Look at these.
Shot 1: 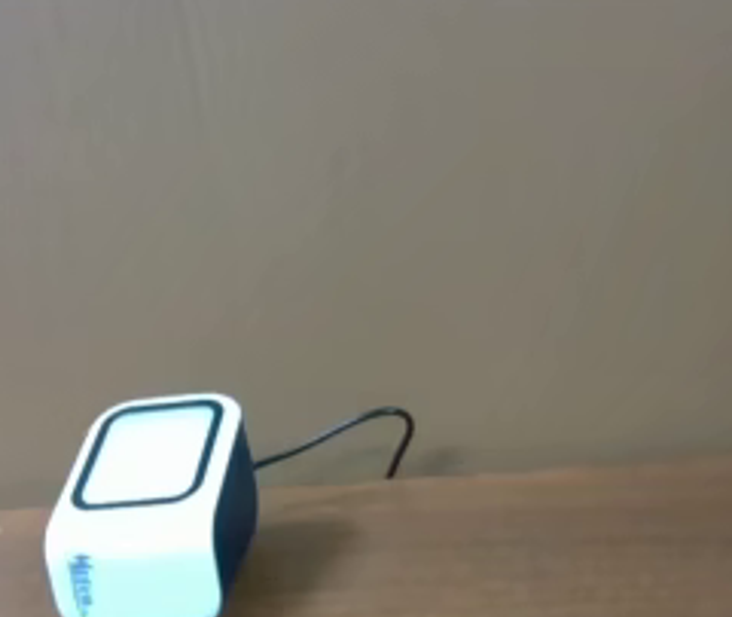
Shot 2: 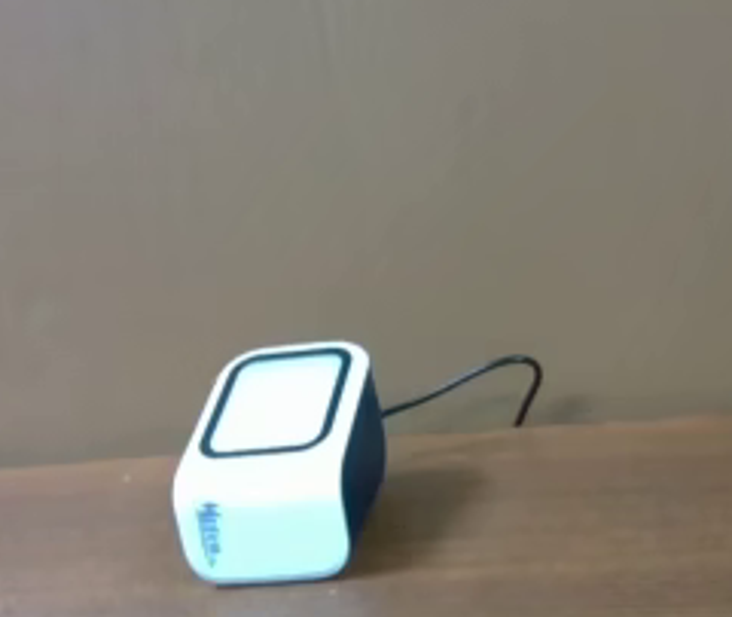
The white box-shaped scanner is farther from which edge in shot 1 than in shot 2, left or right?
Right.
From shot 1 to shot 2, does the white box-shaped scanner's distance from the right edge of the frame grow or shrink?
Shrink.
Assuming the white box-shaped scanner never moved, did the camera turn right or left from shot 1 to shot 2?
Left.
